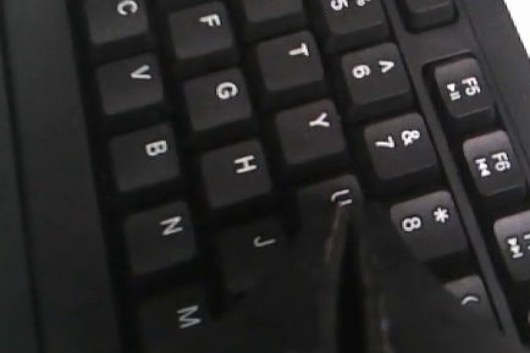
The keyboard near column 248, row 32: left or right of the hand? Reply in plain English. left
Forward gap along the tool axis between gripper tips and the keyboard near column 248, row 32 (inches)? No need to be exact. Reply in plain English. Looks like 2 inches.
